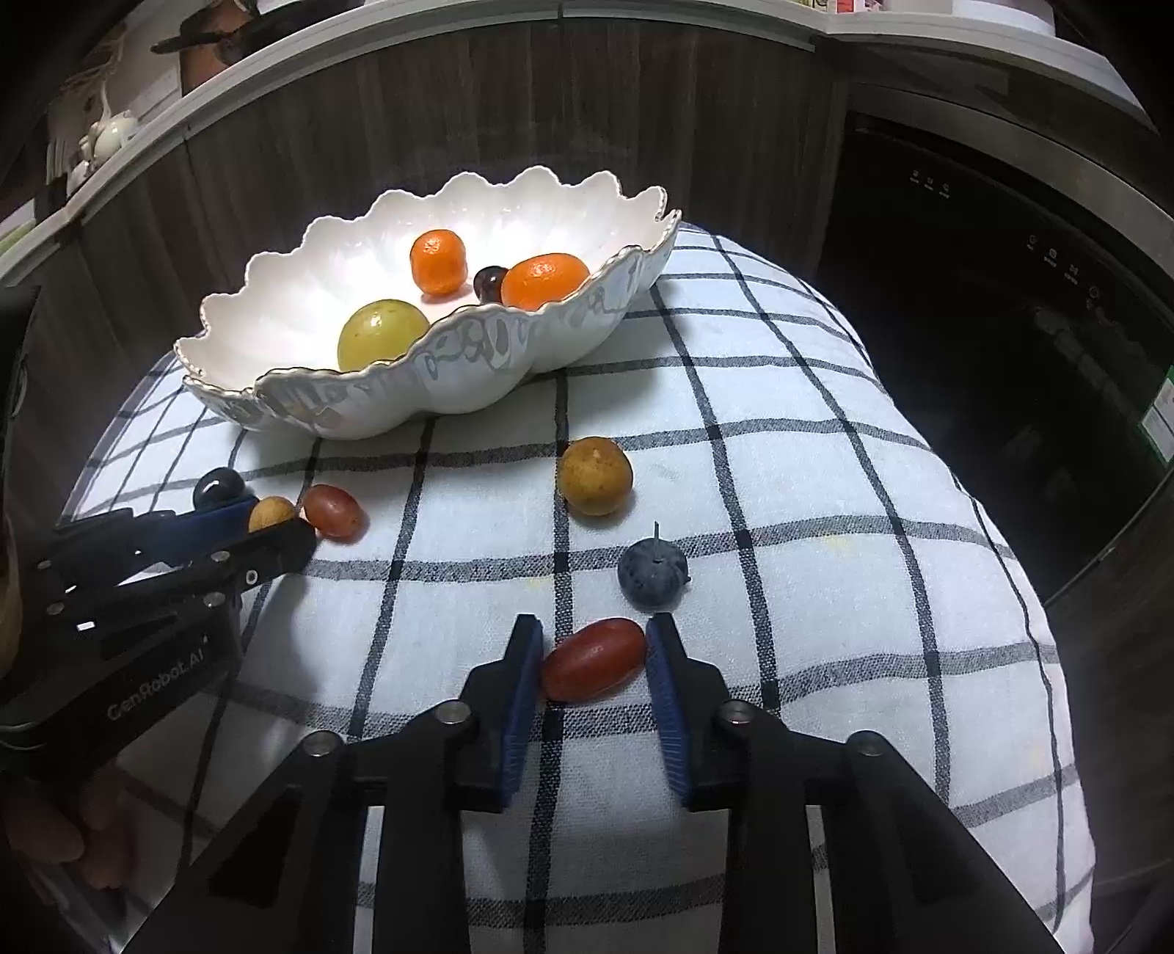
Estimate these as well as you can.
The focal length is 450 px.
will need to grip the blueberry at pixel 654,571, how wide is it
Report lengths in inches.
about 0.9 inches
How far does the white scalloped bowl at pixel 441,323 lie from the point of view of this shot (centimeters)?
about 11.5 centimeters
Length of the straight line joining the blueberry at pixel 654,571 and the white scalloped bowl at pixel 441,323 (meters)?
about 0.093 meters
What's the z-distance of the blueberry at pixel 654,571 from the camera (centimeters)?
about 12.9 centimeters
